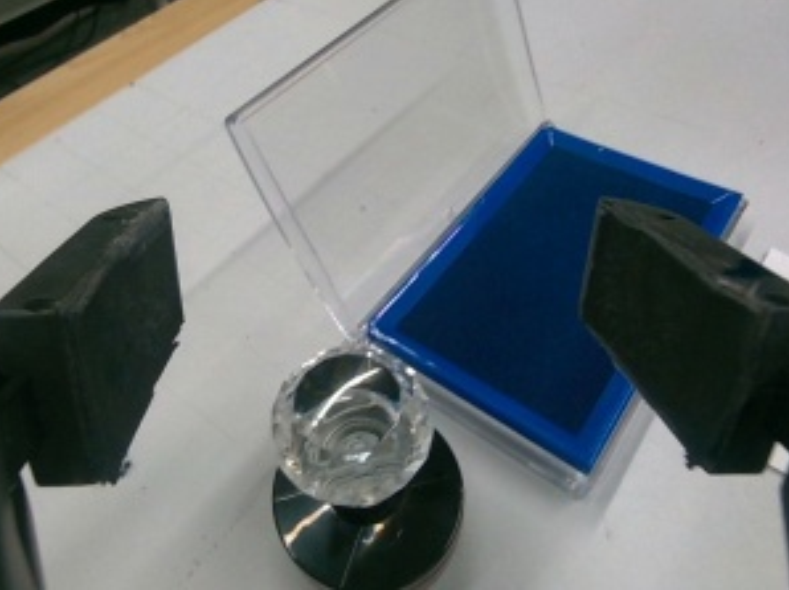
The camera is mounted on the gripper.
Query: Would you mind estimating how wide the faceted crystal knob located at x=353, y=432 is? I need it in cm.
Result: 3.3
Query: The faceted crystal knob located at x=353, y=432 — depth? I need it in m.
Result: 0.119
